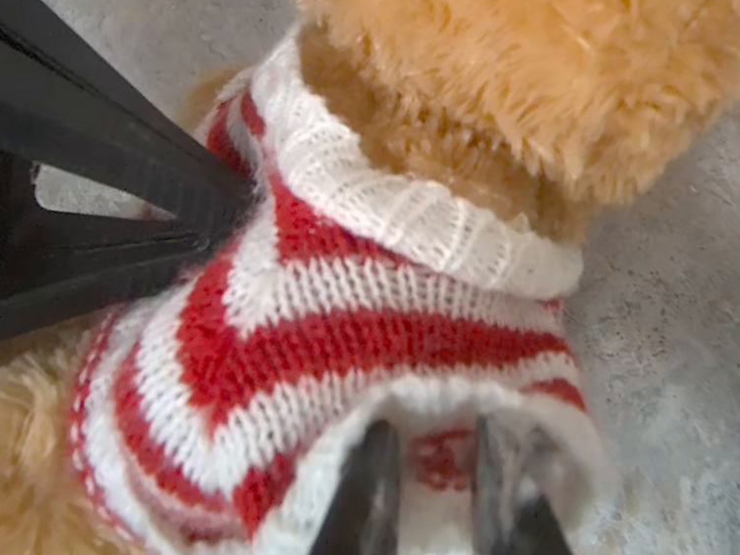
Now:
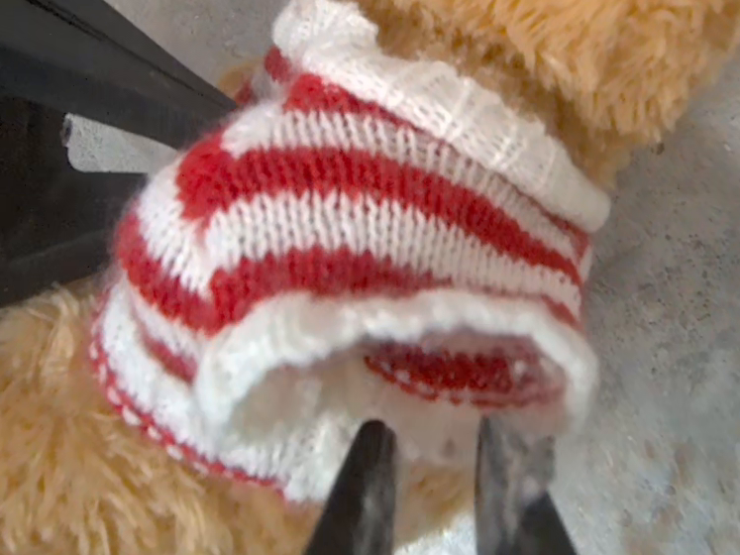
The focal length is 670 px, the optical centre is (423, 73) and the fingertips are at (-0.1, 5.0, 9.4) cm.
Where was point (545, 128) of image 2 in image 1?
[529, 218]
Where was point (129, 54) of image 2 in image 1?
[111, 104]
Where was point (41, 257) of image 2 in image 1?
[4, 305]
